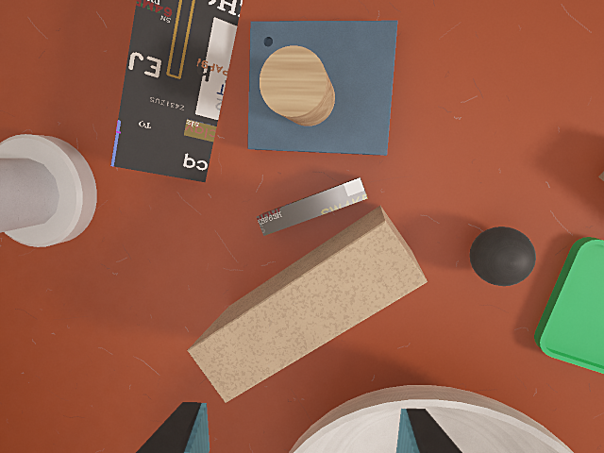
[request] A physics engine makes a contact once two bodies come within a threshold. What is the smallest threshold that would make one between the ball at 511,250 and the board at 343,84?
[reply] 8.2 centimeters
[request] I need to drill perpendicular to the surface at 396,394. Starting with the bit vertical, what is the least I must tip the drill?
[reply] 83°
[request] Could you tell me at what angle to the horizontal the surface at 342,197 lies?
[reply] 0°
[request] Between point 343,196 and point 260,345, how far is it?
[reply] 11.3 centimeters
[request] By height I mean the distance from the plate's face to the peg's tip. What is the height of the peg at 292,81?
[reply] 6.1 centimeters
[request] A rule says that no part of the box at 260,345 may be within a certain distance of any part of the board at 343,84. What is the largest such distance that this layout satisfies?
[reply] 3.6 centimeters
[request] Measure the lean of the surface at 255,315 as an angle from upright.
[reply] 90°
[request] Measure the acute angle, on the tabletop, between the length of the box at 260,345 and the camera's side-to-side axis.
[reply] 36°
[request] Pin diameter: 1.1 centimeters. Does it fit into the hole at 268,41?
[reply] No
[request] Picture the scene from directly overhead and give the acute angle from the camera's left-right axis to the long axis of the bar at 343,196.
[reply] 21°
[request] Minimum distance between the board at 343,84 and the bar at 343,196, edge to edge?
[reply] 1.6 centimeters
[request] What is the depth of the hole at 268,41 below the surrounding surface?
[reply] 0.4 centimeters
